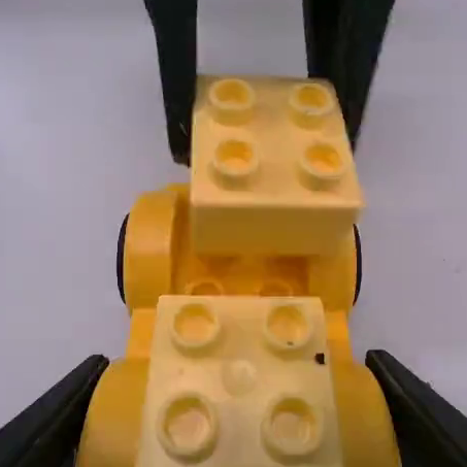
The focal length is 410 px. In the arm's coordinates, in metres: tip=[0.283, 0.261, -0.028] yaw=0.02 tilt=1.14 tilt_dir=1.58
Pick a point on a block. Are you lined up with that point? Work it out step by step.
Block: pixel (276, 192)
Going straight down, the gripper lands at: (241, 376)
Gap right in the image ≈ 0.005 m
Gap up in the image ≈ 0.019 m
Image right, in the arm's axes = (cos(yaw), sin(yaw)) = (cos(0.02), sin(0.02)) = (1.000, 0.020)
Image up, in the arm's axes = (-sin(yaw), cos(yaw)) = (-0.020, 1.000)
Move = gap right · image right + gap up · image up = 0.005 · (1.000, 0.020) + 0.019 · (-0.020, 1.000) = (0.005, 0.019) m
Target = tip + move = (0.283, 0.261) + (0.005, 0.019) = (0.288, 0.280) m
Distance to move = √(0.005² + 0.019²) = 0.01965 m
Lined up (within 0.02 m)? 0.01965 < 0.02, so yes
